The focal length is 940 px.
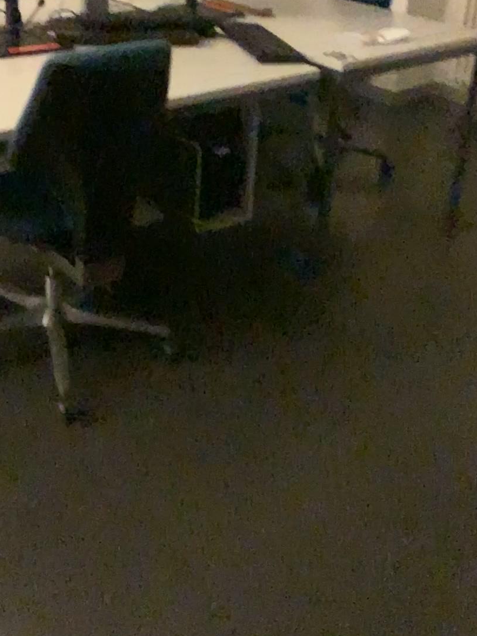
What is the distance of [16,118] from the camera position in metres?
2.14

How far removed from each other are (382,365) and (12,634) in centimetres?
132

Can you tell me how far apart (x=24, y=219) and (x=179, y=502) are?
2.71ft

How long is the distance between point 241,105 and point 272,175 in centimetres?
48

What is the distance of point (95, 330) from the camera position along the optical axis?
9.01ft

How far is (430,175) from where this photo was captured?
404 centimetres

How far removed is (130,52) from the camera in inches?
84.0

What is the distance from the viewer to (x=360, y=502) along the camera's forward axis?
222cm

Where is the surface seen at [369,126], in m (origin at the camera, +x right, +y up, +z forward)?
(0.65, 0.94, 4.58)

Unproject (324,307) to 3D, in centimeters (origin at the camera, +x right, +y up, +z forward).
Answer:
(28, 3, 301)

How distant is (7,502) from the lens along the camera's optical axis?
83.9 inches

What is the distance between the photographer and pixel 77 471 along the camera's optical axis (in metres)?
2.24

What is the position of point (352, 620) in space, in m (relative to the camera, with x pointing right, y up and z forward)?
(0.22, -0.59, 1.92)

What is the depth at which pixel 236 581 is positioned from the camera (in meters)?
1.99

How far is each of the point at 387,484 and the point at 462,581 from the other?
0.31m

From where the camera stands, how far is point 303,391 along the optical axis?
2596 mm
